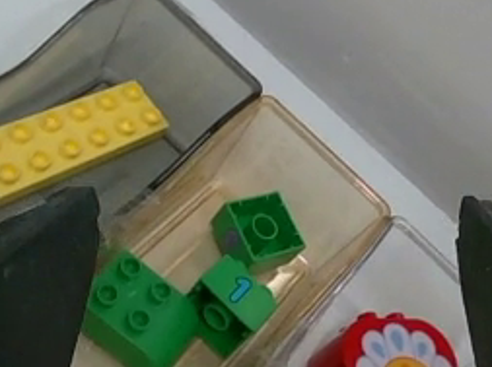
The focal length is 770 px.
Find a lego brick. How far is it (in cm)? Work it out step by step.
Pixel: (140, 321)
Opposite edges: (110, 352), (166, 282)
Size in the image = √((166 − 110)² + (352 − 282)²) = 90 px
True size ≈ 3.5 cm
Distance = focal length × true size / size in the image = 770 × 3.5 / 90 = 29.9 cm
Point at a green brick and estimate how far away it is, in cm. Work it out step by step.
Pixel: (236, 305)
Opposite edges: (201, 279), (253, 331)
Size in the image = √((253 − 201)² + (331 − 279)²) = 74 px
True size ≈ 3.0 cm
Distance = focal length × true size / size in the image = 770 × 3.0 / 74 = 31.2 cm
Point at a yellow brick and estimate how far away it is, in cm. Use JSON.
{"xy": [41, 150], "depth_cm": 33.8}
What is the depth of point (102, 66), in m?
0.393
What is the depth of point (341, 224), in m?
0.359
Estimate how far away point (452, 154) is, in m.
0.498
